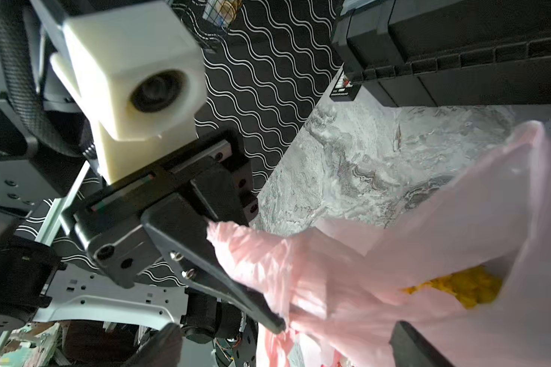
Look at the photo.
Which way should you move, and how far in each direction, so you point directly at the black toolbox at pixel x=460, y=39? Round it. Answer: right 18cm; up 11cm
Depth of the black toolbox from the viewer? Round it. Answer: 27cm
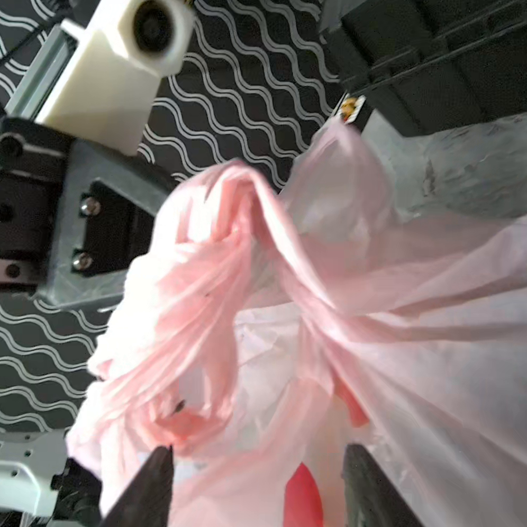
Which way should you move, and how far in each direction, so you point directly at the black toolbox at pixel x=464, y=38? Round it. Answer: right 16cm; up 11cm
Depth of the black toolbox from the viewer? Round it. Answer: 28cm
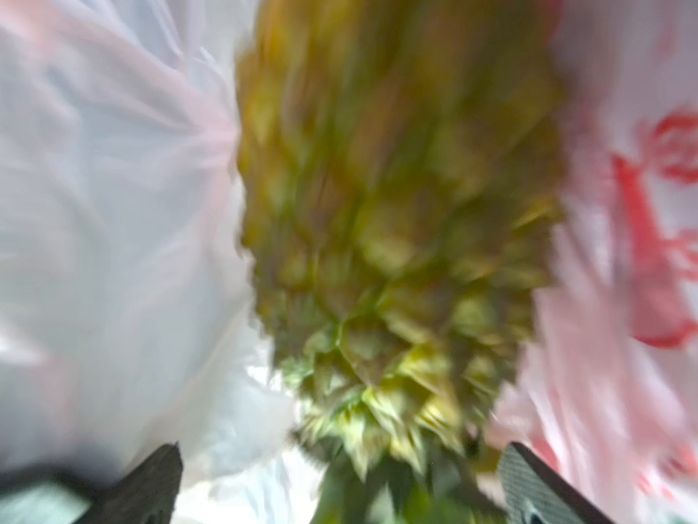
Which way should you move, and how far in each direction, so you point directly at the plastic bag at pixel x=672, y=367? Round it. Answer: right 10cm; up 2cm
Depth of the plastic bag at pixel x=672, y=367 from the viewer? Round it. Answer: 10cm
